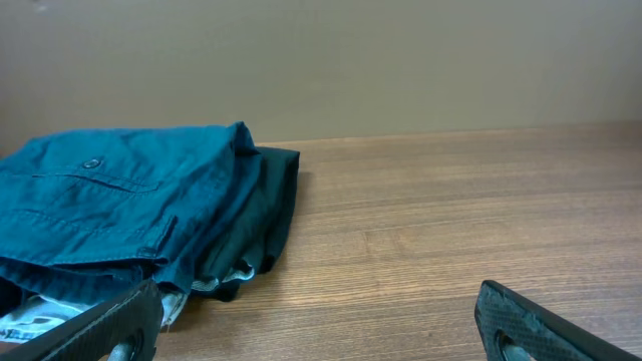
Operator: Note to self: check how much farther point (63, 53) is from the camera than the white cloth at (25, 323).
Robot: around 26.4cm
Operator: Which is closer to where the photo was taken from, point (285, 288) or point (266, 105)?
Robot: point (285, 288)
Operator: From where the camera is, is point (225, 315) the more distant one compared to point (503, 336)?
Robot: yes
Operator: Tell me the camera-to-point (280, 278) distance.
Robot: around 32.7cm
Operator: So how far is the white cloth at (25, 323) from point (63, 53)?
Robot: around 44.9cm
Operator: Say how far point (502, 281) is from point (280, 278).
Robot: around 21.8cm
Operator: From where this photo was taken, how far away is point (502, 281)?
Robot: around 31.5cm
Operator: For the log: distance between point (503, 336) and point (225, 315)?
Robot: around 26.0cm
